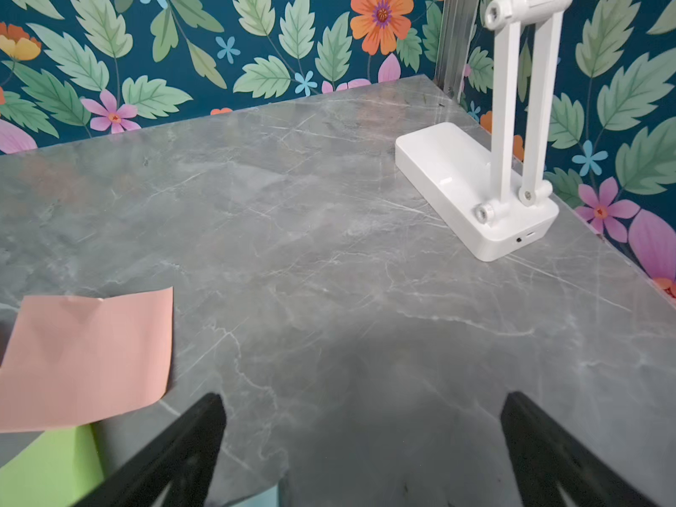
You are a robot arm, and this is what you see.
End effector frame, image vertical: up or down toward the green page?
down
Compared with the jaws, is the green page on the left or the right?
left
